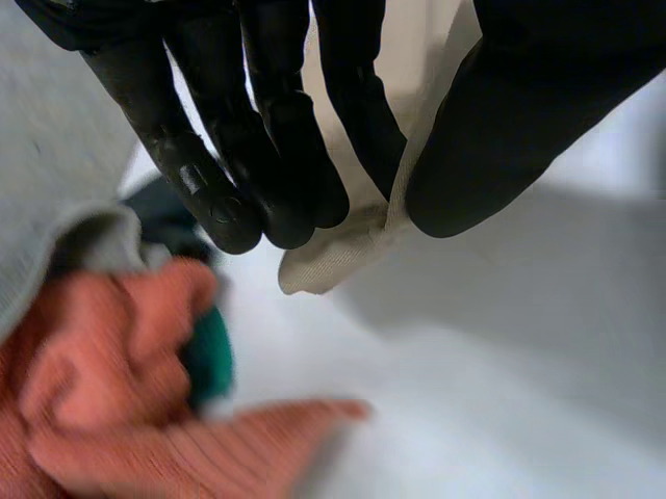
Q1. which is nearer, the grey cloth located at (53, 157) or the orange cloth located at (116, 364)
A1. the orange cloth

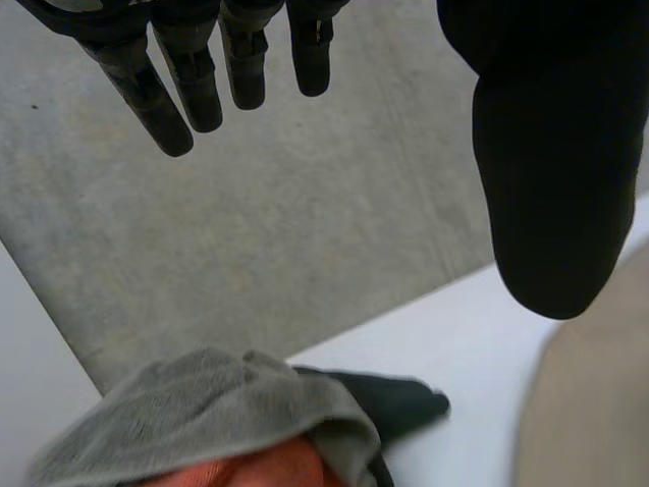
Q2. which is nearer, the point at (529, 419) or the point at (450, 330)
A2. the point at (529, 419)

